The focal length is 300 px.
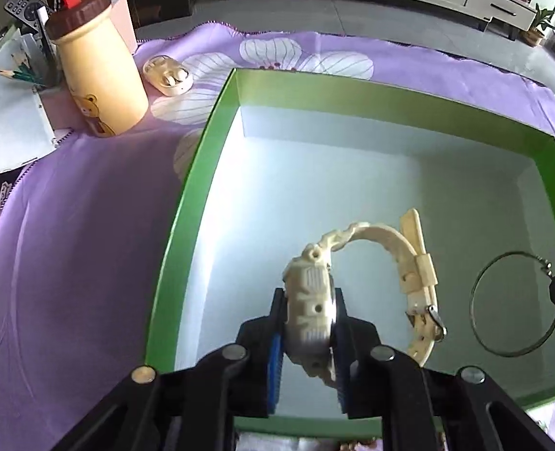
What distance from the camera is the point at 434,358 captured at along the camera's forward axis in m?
0.165

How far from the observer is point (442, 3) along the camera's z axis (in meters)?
1.184

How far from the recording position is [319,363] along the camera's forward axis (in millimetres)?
96

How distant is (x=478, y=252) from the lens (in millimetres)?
195

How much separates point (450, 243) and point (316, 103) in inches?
5.81

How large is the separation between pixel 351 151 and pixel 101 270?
0.731 ft

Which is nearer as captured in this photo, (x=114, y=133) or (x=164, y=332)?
(x=164, y=332)

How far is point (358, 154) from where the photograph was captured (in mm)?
237

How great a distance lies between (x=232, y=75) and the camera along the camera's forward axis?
0.180 m

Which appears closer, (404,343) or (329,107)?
(404,343)

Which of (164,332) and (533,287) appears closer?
(164,332)

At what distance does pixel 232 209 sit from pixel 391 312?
0.437ft

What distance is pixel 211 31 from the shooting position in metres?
0.319

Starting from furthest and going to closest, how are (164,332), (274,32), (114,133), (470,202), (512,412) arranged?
(274,32), (114,133), (470,202), (164,332), (512,412)

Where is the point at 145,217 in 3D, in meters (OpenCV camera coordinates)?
(-0.103, -0.006, 0.216)

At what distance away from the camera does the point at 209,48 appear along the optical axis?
12.55 inches

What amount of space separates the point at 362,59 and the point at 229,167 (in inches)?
8.81

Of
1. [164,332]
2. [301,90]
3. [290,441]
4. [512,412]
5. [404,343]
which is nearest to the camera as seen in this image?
[512,412]

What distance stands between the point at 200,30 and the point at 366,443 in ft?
1.490

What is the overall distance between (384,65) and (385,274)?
259 mm

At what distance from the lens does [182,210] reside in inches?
5.47

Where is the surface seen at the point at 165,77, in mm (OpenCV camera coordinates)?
(-122, -155, 270)

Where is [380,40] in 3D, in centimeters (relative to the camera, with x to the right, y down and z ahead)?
(13.6, -25.5, 33.2)
